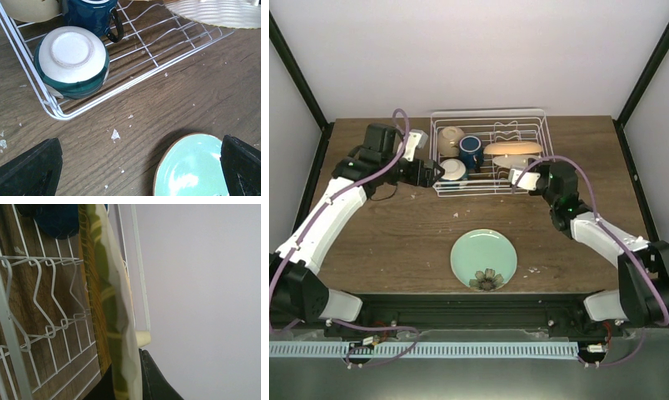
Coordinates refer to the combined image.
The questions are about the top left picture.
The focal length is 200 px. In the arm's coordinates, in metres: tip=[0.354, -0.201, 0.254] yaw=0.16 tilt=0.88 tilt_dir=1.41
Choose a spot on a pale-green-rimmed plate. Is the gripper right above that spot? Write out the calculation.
Pale-green-rimmed plate: at (225, 8)
Going straight down, the gripper lands at: (87, 154)
Error right in the image ≈ 0.140 m
Error up in the image ≈ 0.175 m
Image right, in the arm's axes = (cos(yaw), sin(yaw)) = (cos(0.16), sin(0.16)) = (0.987, 0.159)
Image up, in the arm's axes = (-sin(yaw), cos(yaw)) = (-0.159, 0.987)
Move = error right · image right + error up · image up = 0.140 · (0.987, 0.159) + 0.175 · (-0.159, 0.987) = (0.110, 0.195) m
Goal = tip + move = (0.354, -0.201) + (0.110, 0.195) = (0.464, -0.006) m
Distance to move = √(0.110² + 0.195²) = 0.224 m
Lined up (within 0.02 m)? 0.224 ≥ 0.02, so no
